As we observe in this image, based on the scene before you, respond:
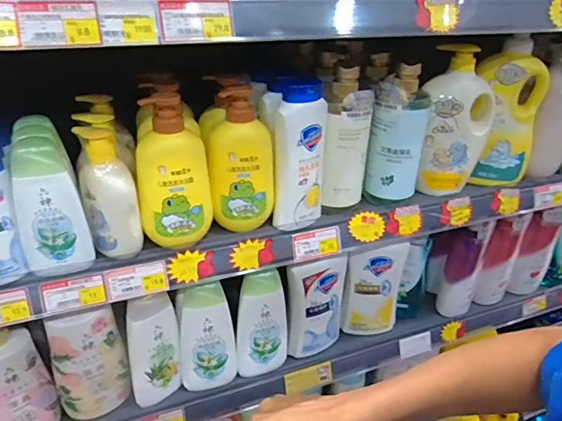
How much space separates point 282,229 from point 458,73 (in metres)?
0.351

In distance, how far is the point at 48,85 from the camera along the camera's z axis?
2.205ft

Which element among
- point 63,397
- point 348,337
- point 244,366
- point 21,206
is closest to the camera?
point 21,206

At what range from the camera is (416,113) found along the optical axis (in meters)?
0.613

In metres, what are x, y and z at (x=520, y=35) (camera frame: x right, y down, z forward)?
(0.354, -0.259, 0.654)

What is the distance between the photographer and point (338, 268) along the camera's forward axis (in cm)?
74.3

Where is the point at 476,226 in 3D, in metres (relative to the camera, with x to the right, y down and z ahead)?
(0.350, 0.028, 0.796)

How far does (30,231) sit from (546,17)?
2.313 feet

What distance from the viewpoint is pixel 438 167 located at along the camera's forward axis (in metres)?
0.707

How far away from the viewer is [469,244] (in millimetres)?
828

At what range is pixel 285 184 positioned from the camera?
598mm

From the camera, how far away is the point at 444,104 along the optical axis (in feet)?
2.179

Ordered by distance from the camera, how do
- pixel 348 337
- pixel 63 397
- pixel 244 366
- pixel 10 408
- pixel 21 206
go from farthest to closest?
pixel 348 337 > pixel 244 366 > pixel 63 397 > pixel 10 408 > pixel 21 206

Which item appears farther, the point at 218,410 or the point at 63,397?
the point at 218,410

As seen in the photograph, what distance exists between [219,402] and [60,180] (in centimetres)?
50.6

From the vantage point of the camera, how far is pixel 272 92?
0.581 metres

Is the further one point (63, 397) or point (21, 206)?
point (63, 397)

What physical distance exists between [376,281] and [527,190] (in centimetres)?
30.8

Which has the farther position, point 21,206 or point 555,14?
point 555,14

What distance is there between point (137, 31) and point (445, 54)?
17.82 inches

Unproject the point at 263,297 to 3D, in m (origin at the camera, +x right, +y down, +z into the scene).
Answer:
(-0.028, 0.138, 0.698)

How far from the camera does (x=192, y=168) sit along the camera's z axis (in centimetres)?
53.3

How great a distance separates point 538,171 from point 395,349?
41.9 centimetres
